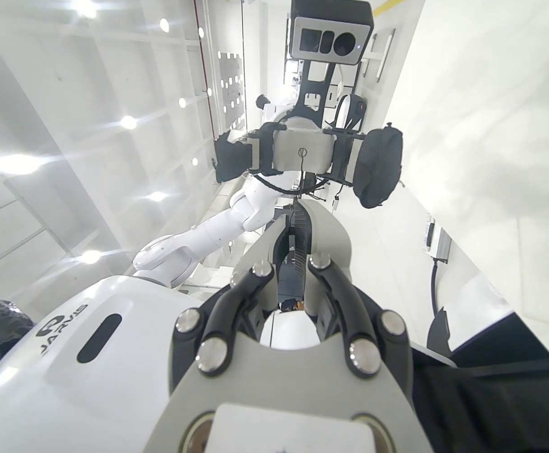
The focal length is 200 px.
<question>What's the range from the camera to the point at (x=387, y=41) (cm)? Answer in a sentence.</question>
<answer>Relative to the camera, the point at (x=387, y=41) sits at a depth of 196.6 cm.</answer>
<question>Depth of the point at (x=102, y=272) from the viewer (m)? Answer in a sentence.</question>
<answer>The distance from the camera to the point at (x=102, y=272) is 4.534 m.</answer>
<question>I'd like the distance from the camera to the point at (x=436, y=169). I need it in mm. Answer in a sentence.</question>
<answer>The distance between the lens and the point at (x=436, y=169) is 325 mm.</answer>
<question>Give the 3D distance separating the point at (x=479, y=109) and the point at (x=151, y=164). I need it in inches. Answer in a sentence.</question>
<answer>The distance of the point at (x=479, y=109) from the point at (x=151, y=164) is about 229.4 in.</answer>
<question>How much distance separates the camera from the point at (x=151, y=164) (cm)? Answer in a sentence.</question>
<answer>Along the camera's viewing axis, the point at (x=151, y=164) is 495.6 cm out.</answer>
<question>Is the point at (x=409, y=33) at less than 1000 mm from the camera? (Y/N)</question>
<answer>N.</answer>
